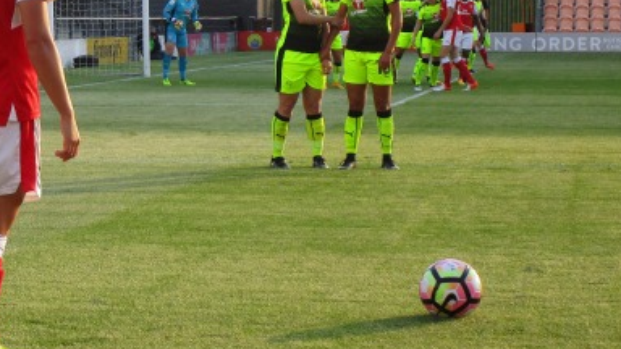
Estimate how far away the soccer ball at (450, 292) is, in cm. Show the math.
Edges: (418, 288), (482, 288)
Real size ≈ 28.1 cm
Size in pixels = 482 − 418 = 64 px
Focal length ≈ 1460 px
Depth = focal length × real size / size in pixels = 1460 × 28.1 / 64 = 641.0 cm
